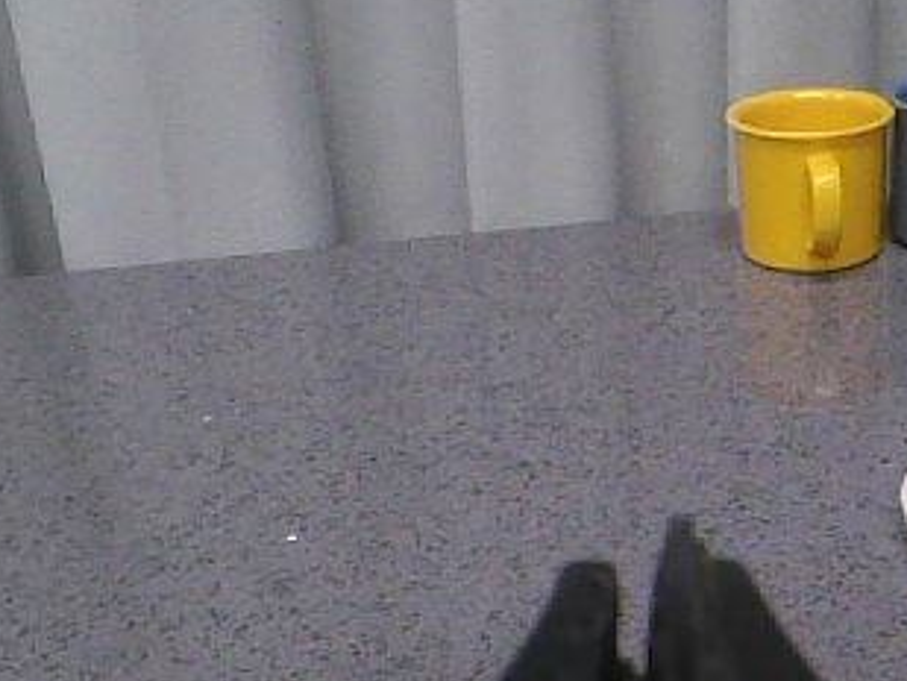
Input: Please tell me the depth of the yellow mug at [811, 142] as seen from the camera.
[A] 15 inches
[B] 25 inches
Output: [B]
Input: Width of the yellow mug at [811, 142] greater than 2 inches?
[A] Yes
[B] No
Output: [A]
